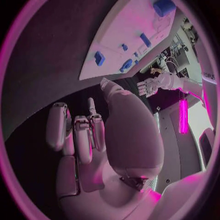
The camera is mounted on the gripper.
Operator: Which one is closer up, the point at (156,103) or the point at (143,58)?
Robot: point at (143,58)
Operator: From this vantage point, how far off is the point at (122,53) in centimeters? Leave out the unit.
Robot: 18.4
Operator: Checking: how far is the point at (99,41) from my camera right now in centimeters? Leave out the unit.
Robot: 9.5
